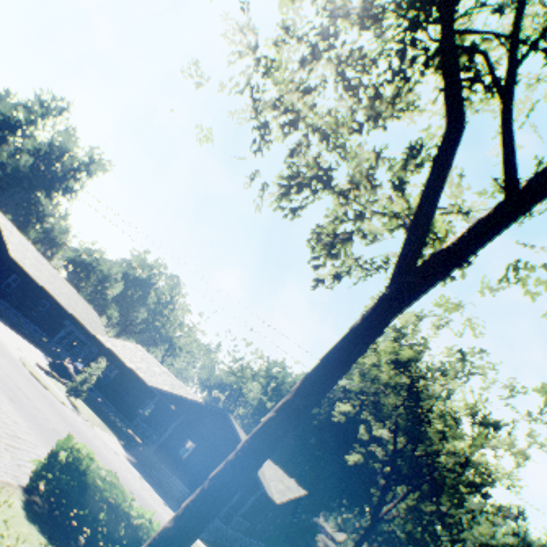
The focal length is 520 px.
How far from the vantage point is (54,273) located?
173 feet

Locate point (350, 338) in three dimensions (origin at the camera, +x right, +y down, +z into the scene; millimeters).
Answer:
(1287, 1207, 9457)

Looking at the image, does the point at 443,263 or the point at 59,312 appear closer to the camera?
the point at 443,263

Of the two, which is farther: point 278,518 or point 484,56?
point 278,518

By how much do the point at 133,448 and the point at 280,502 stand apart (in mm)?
11705

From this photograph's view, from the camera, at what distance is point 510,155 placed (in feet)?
31.5

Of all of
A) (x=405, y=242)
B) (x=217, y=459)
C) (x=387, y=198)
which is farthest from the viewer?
(x=217, y=459)

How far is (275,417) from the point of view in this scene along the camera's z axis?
8.97 meters

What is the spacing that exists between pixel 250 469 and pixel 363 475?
53450mm

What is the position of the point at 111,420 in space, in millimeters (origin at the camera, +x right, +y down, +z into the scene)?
(-13572, 12354, 41061)

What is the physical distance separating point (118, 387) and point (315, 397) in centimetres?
3696

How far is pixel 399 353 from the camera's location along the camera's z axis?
105ft

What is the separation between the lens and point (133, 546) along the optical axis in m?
11.2

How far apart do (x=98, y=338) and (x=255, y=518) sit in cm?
2023

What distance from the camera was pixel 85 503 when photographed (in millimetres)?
11922

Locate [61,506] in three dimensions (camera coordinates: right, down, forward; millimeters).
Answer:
(-5459, 6024, 12071)

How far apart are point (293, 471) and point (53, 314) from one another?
30066mm

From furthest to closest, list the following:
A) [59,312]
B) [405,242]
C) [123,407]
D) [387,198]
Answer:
[59,312] > [123,407] > [387,198] > [405,242]

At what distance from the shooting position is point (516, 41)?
9.23m

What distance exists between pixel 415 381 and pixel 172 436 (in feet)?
63.6

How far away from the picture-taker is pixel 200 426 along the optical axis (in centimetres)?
3470

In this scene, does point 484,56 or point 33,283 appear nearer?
point 484,56

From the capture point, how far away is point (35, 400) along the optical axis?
23150 millimetres
